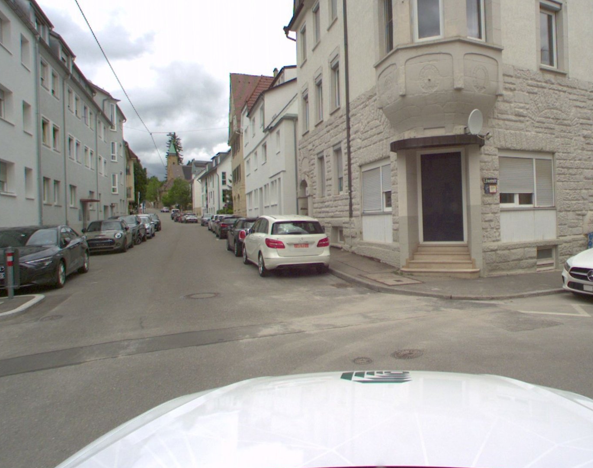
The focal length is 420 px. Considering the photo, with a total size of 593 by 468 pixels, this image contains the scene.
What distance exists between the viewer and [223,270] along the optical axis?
1238 cm

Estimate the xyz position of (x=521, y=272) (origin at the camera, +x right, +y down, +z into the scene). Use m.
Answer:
(5.81, 1.01, 10.02)

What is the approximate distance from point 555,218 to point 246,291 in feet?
28.0

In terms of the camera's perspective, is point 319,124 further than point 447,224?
Yes

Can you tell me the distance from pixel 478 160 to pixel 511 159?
5.15 feet

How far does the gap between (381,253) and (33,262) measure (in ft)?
26.6

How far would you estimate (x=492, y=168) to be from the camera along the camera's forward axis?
9811mm

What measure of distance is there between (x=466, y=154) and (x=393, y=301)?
14.5 ft

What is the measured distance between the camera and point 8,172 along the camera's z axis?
18.5 meters

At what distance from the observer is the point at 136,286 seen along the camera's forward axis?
33.4ft

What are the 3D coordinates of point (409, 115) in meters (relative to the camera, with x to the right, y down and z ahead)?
(2.79, -2.85, 9.76)

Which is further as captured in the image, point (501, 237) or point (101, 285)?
point (101, 285)

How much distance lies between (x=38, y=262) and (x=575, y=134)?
1384 centimetres

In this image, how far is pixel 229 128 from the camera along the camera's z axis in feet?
178

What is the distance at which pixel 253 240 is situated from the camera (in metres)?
12.1

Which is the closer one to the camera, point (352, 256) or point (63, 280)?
point (63, 280)

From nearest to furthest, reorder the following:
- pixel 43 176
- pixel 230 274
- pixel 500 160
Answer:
pixel 500 160, pixel 230 274, pixel 43 176

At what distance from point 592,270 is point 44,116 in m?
24.6

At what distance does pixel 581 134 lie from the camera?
1092 cm

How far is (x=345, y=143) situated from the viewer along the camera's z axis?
1458cm

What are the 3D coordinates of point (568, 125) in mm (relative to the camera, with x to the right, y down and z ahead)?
(7806, -3051, 10717)

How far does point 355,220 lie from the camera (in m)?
13.9

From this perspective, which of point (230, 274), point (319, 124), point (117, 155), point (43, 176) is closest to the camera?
point (230, 274)
